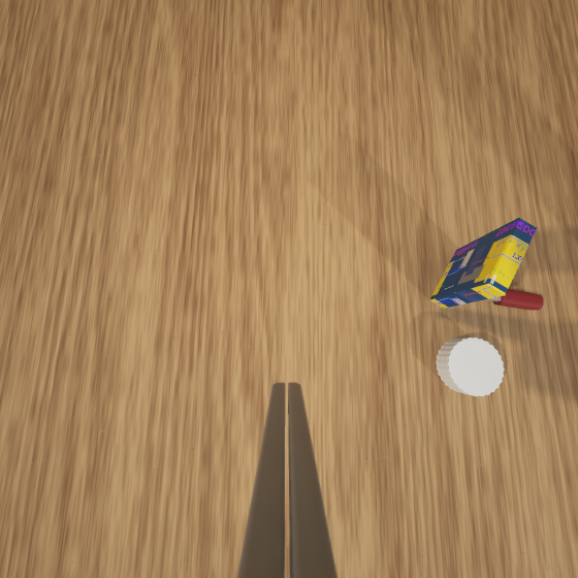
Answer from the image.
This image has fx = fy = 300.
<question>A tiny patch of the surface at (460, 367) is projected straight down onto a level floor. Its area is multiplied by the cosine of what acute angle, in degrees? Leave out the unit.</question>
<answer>0</answer>
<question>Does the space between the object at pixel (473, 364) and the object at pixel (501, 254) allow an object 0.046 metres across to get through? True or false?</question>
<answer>False.</answer>
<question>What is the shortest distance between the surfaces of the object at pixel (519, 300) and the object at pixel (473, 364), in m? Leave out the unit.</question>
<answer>0.029</answer>
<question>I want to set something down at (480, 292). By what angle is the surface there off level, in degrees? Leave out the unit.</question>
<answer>90</answer>
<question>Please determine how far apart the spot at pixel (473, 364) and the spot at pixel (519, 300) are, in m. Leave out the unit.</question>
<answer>0.059</answer>
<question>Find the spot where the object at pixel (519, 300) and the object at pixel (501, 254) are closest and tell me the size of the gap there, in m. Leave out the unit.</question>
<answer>0.015</answer>
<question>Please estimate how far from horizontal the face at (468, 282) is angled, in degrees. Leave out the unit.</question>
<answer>90</answer>
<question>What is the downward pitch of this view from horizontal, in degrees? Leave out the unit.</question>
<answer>79</answer>
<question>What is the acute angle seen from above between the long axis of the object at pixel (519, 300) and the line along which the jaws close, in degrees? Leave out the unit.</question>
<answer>9</answer>
